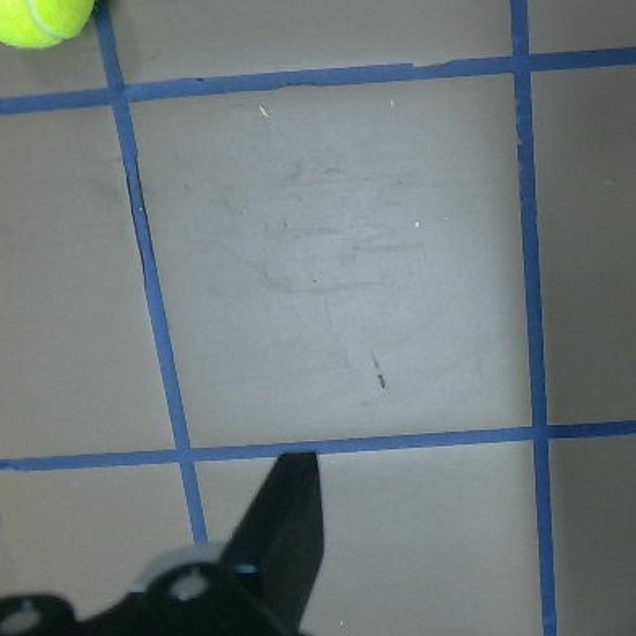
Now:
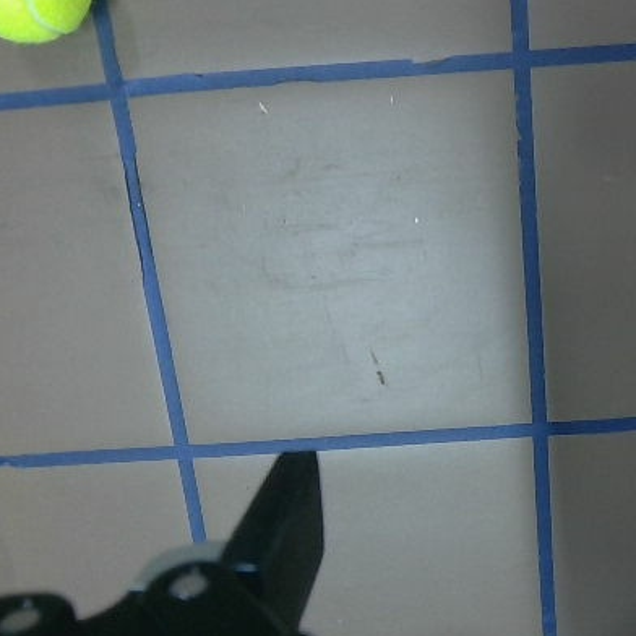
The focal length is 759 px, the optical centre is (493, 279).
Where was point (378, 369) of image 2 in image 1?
[379, 372]
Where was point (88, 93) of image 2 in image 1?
[89, 97]
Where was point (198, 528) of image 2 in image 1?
[200, 530]
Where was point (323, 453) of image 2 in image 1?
[324, 456]
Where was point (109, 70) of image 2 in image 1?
[111, 75]
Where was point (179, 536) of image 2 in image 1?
[180, 538]
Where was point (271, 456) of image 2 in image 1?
[272, 459]
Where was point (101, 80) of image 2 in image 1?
[102, 84]
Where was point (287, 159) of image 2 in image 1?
[288, 163]
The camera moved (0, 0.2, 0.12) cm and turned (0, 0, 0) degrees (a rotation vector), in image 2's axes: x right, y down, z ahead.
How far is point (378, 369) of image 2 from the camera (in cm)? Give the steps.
Match in image 1: (379, 372)
Lens distortion: small
With the camera's turn undone = (379, 372) rotated by (0, 0, 0) degrees = (379, 372)
Disparity in y = 372 - 369 = 3 px, too small to triangulate
Depth by eye ≈ 49.2 cm
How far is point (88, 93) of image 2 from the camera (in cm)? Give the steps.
Match in image 1: (89, 97)
Lens distortion: small
With the camera's turn undone = (89, 97) rotated by (0, 0, 0) degrees = (89, 97)
Disparity in y = 97 - 93 = 4 px, too small to triangulate
Depth by eye ≈ 44.6 cm
